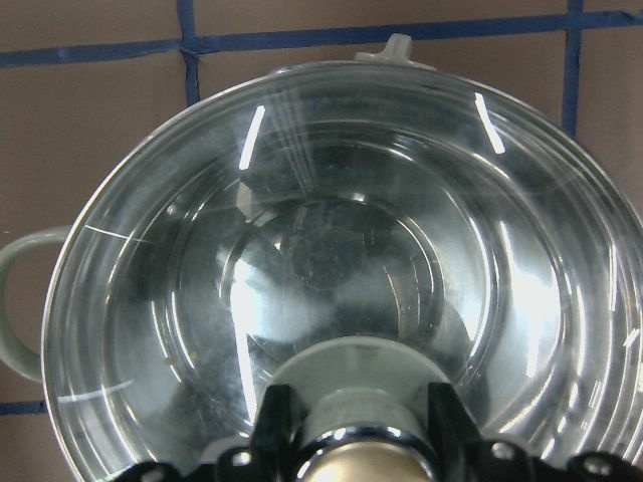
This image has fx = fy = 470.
Looking at the spot at pixel 397,331 and the spot at pixel 616,456, what sits nearer the lens is the spot at pixel 616,456.
The camera's distance to the spot at pixel 595,330 comes out to 20.2cm.
Relative to the camera, the spot at pixel 512,180 sits at a depth of 19.9cm.
